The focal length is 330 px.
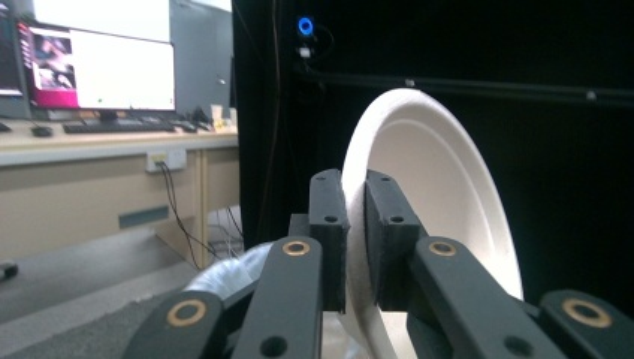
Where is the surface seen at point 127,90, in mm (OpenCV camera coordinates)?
(-935, -439, 1589)

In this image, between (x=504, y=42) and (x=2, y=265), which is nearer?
(x=504, y=42)

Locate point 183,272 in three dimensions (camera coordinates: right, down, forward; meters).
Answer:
(-0.712, 0.494, 1.712)

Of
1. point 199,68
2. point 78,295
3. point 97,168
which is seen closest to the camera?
point 97,168

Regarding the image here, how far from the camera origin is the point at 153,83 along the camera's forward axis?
65.36 inches

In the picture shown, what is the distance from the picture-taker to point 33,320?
1301mm

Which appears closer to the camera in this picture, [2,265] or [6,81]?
[6,81]

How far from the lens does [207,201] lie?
1661 millimetres

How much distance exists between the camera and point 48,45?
52.67 inches

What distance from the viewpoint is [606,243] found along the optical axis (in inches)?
32.76

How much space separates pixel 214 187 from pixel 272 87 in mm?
628

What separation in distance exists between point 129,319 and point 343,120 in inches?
48.41

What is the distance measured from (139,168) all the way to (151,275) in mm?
615

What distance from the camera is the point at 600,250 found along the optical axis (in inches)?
33.11

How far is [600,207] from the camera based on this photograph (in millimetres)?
829

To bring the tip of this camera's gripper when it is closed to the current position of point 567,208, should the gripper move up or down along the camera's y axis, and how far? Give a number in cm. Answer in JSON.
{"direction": "down", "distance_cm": 7.1}

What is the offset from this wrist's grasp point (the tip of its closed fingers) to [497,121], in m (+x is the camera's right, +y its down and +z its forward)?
(0.520, -0.177, 0.838)

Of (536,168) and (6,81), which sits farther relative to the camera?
(6,81)

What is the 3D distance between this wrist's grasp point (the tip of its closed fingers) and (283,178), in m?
1.434

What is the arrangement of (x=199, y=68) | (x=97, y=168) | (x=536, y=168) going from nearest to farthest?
(x=536, y=168) < (x=97, y=168) < (x=199, y=68)

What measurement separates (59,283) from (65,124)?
0.754 meters

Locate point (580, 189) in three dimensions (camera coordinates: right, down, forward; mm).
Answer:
(694, 25, 848)

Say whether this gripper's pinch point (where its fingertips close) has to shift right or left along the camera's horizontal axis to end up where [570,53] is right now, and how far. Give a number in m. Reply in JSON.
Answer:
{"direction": "right", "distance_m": 0.631}

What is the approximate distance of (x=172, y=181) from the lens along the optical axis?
1506 mm

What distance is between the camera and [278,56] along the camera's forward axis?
133.9 cm

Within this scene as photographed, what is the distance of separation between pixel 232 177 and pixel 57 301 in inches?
36.82

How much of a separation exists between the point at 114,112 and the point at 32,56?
0.359m
